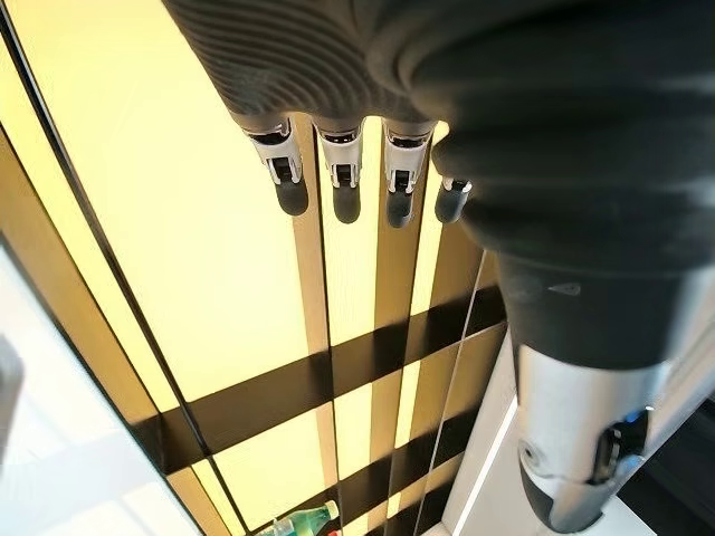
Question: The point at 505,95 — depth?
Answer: Roughly 5cm.

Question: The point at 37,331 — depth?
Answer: Roughly 33cm.

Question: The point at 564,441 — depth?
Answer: Roughly 9cm.

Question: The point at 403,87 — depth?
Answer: Roughly 7cm.

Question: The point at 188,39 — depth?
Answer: Roughly 7cm.

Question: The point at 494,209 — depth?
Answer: Roughly 7cm.

